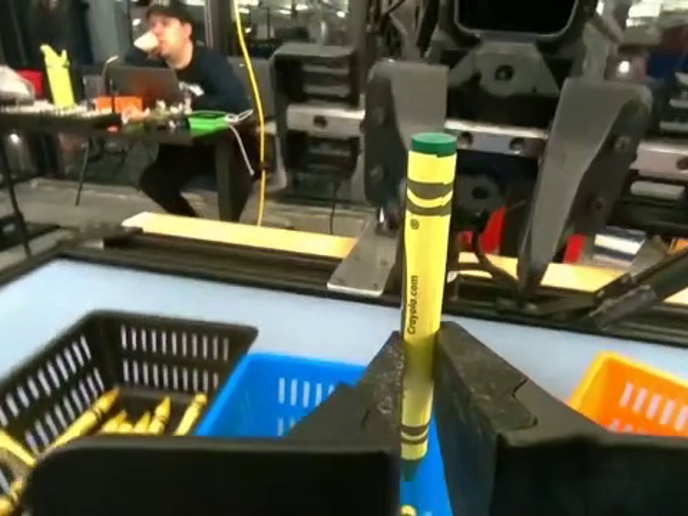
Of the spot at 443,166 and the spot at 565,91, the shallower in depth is the spot at 443,166.
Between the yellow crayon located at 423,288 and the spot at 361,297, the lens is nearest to the yellow crayon located at 423,288.
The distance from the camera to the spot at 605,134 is 6 in.
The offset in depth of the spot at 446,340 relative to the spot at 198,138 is -65 in.
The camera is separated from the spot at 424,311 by 4 in.
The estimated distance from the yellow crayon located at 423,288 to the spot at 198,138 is 71 in.
